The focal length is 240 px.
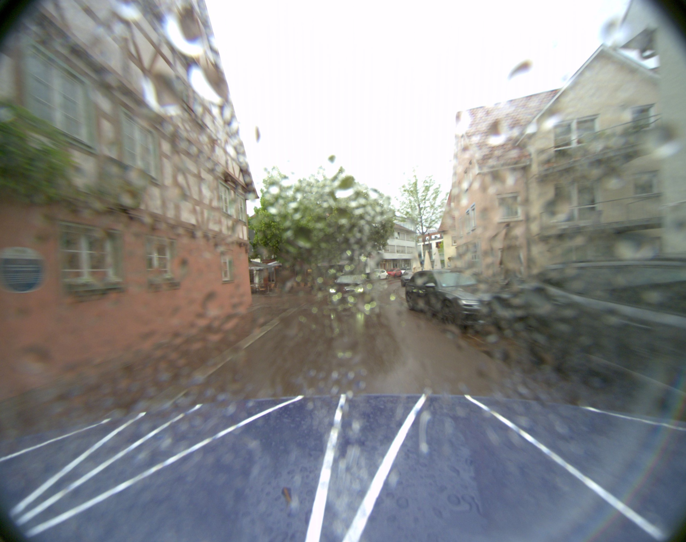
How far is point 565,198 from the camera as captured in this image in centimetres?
1121

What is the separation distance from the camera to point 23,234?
3386 mm

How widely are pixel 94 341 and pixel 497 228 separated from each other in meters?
15.0

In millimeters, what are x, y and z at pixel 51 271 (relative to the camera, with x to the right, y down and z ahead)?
(-4482, -41, 3685)

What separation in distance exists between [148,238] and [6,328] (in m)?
2.85

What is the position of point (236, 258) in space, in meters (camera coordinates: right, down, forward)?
(-4.61, -0.63, 10.26)

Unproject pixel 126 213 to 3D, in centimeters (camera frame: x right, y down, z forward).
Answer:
(-437, -120, 483)

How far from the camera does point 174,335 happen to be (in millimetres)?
6227

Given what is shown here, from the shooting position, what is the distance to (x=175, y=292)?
252 inches

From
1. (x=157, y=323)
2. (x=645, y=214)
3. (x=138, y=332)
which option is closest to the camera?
(x=138, y=332)

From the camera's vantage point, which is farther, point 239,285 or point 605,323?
point 239,285

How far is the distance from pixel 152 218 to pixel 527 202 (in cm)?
1498

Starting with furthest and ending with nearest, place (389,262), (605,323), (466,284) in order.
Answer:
(389,262) > (466,284) > (605,323)

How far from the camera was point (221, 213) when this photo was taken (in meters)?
9.08

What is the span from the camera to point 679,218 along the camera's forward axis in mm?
4917

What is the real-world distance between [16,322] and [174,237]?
3.47 meters

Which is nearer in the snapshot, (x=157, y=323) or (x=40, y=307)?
(x=40, y=307)

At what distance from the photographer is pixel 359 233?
27771 mm

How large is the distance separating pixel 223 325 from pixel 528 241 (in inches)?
550

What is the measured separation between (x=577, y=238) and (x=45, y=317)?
16203 mm

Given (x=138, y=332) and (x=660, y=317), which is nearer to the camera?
(x=660, y=317)

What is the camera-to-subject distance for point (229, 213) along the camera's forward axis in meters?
9.66

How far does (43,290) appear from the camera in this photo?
3.60 m
